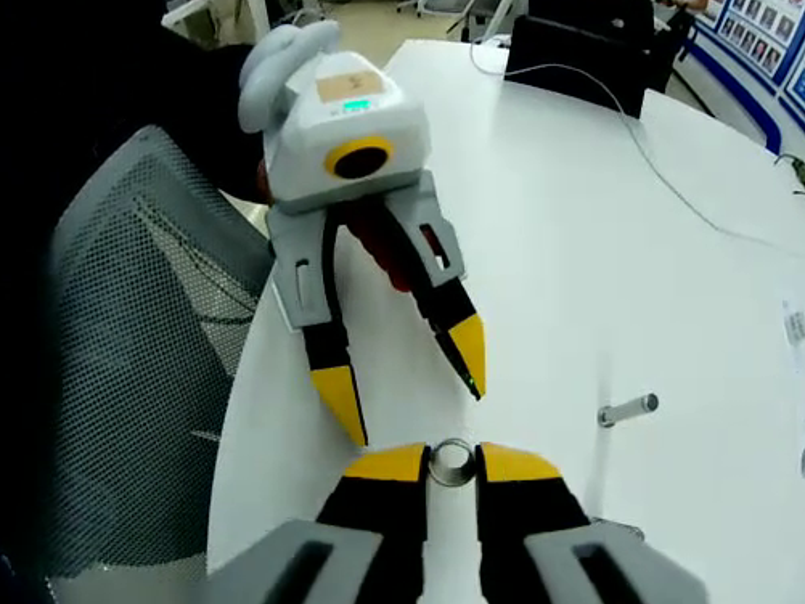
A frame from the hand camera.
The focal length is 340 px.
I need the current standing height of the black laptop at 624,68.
It's 10.1 cm tall.
